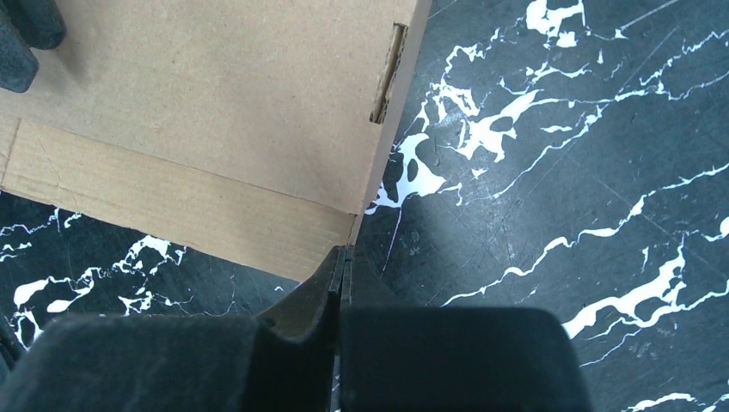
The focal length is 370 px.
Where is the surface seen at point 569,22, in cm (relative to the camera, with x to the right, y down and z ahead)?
(8.3, -7.6, 15.0)

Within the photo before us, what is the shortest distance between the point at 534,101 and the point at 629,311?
0.343 ft

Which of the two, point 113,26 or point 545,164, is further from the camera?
point 545,164

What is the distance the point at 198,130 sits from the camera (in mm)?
123

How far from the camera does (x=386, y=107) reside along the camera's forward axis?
0.379 feet

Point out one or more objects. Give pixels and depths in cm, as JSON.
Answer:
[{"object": "cardboard", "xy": [215, 103], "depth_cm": 12.1}]

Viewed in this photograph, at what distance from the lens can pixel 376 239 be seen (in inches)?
6.90

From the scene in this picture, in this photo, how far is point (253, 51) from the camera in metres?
0.12

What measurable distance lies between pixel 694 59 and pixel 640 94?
0.074 feet

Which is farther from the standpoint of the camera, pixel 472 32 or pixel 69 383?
pixel 472 32

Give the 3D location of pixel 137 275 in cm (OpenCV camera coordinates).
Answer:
(-11.9, 3.5, 19.4)

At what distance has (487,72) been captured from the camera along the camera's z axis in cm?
15.7

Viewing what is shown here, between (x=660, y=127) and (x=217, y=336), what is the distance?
0.19m

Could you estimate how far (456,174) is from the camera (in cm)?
16.6

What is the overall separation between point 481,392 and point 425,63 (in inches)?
5.99

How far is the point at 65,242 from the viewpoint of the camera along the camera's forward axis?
19.5 centimetres

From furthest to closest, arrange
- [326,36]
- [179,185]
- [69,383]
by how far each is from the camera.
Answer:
[179,185]
[326,36]
[69,383]

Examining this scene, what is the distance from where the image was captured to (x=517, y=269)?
17.0cm
